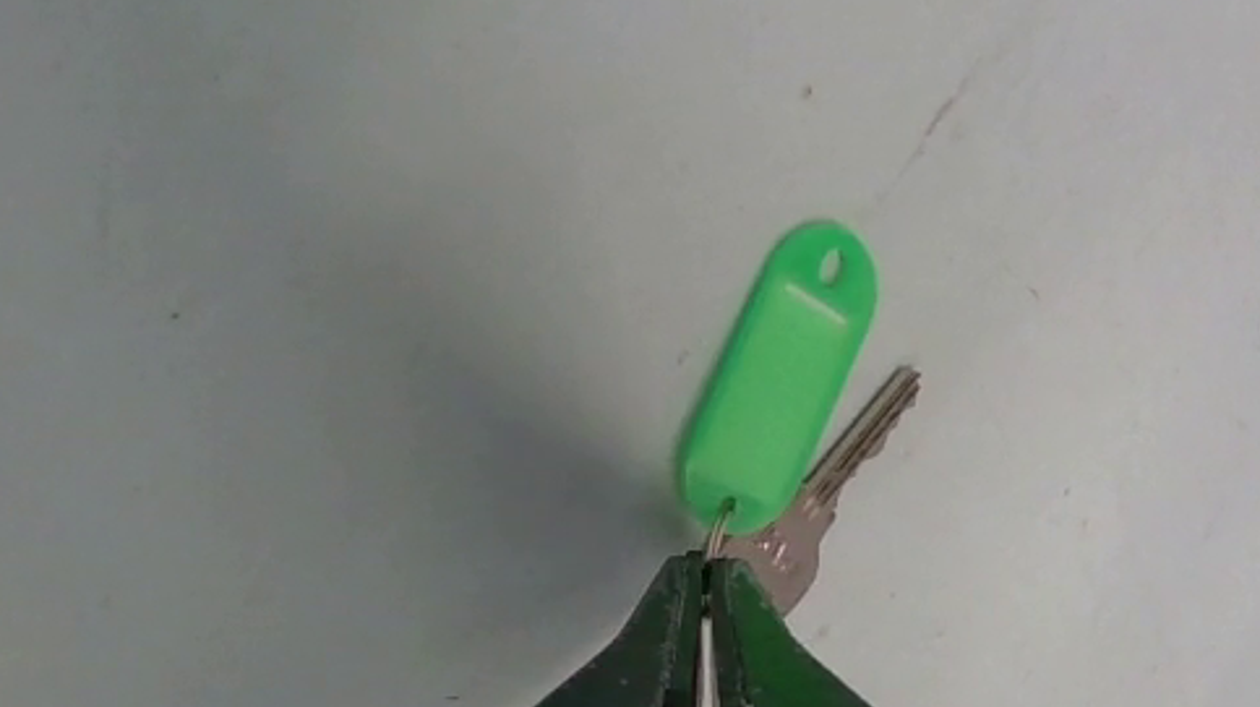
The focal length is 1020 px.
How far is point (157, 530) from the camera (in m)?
0.109
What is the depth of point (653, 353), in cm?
14.2
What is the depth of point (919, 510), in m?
0.192
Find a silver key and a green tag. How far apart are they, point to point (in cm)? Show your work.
Silver key: pixel (781, 551), depth ~ 17.1 cm
Green tag: pixel (781, 379), depth ~ 15.4 cm
Offset in the image plane ~ 2.7 cm
Depth offset = 17.1 - 15.4 = 1.7 cm
Distance = sqrt(offset in the image plane**2 + depth offset**2) = sqrt(2.7**2 + 1.7**2) = 3.2 cm
